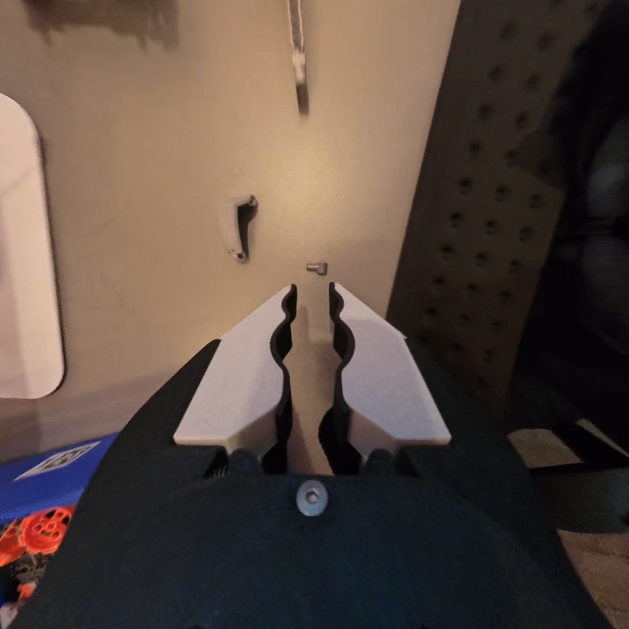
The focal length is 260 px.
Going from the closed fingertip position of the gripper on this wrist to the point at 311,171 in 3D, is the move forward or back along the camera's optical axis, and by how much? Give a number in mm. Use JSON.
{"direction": "forward", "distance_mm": 42}

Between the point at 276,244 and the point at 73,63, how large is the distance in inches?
7.23

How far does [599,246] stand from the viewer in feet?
0.532

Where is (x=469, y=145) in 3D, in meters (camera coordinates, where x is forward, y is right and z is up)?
(0.171, 0.100, 0.109)

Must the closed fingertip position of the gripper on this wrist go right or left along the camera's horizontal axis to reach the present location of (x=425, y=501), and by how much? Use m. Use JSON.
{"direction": "right", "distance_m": 0.020}

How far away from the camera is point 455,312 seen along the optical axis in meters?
0.189

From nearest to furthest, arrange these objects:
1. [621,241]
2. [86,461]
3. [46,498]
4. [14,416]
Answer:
1. [46,498]
2. [621,241]
3. [86,461]
4. [14,416]

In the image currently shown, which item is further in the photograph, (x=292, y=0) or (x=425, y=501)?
(x=292, y=0)

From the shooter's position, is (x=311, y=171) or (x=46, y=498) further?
(x=311, y=171)

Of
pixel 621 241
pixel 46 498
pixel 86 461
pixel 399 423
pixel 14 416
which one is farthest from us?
pixel 14 416

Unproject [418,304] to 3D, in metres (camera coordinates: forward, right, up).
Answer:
(0.189, 0.075, 0.007)

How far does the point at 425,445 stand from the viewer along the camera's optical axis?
0.062 m

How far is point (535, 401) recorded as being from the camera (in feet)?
0.970

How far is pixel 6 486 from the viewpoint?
16.8cm

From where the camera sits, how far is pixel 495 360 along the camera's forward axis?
0.194 m

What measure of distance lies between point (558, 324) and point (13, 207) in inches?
16.18

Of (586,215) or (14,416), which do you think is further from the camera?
(14,416)

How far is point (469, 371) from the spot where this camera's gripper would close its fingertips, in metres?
0.136

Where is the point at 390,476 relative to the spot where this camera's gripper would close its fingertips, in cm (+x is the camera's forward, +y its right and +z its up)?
(-9.8, 1.5, -4.9)

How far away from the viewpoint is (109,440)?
206 millimetres

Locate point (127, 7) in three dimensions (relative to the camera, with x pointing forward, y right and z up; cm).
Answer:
(17.7, -12.5, 20.6)

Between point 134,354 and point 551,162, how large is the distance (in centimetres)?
33.3

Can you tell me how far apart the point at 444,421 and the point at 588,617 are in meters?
0.034

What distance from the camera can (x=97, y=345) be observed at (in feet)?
0.706

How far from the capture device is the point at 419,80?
183mm

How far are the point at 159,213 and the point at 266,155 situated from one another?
91mm

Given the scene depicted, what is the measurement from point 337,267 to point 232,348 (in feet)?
0.435
